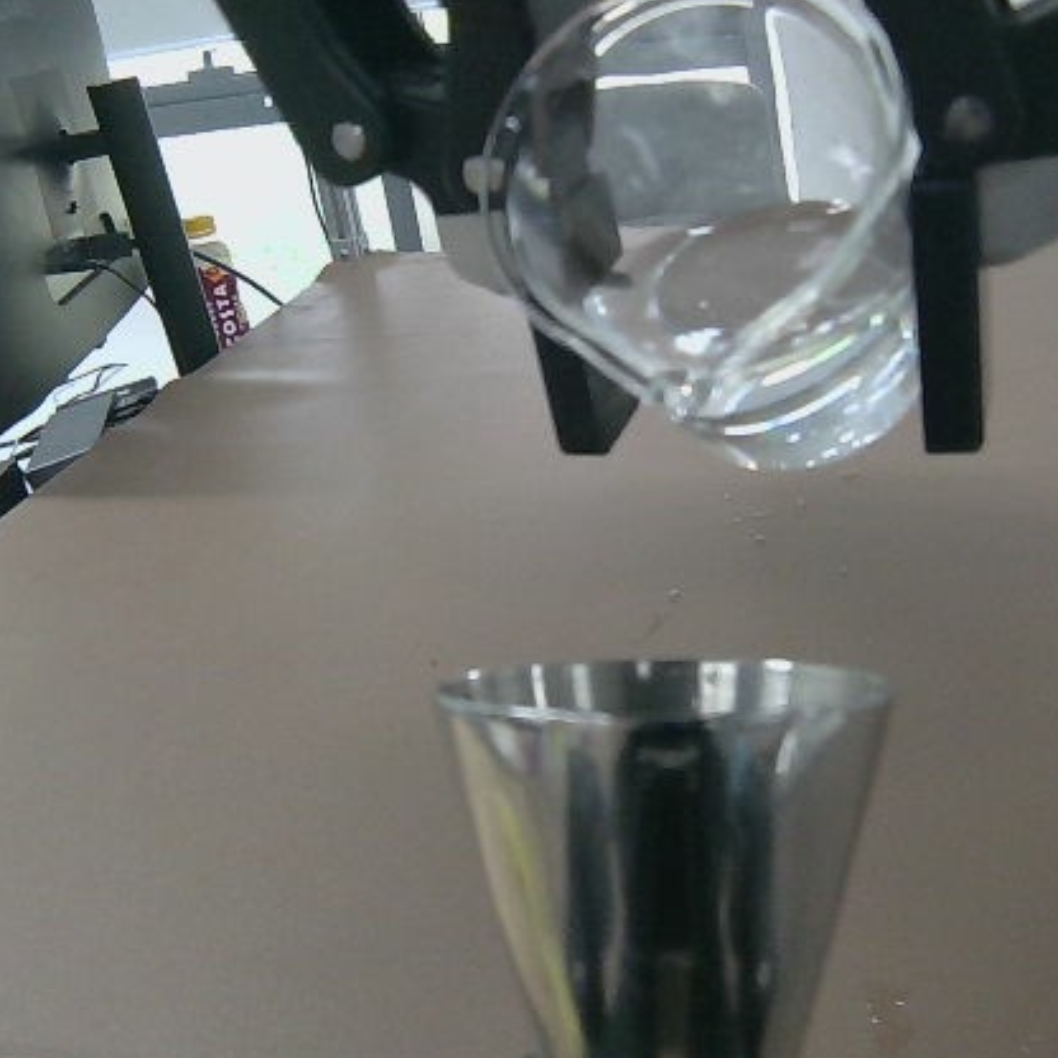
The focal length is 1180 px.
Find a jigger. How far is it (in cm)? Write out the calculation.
Pixel: (667, 810)
Edge pixels: (487, 874), (845, 874)
Apparent size = 845 - 487 = 358 px
True size ≈ 3.4 cm
Depth = focal length * true size / apparent size = 1180 * 3.4 / 358 = 11.2 cm
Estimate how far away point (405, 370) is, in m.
0.915
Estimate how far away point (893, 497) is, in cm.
60.5
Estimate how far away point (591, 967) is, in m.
0.109
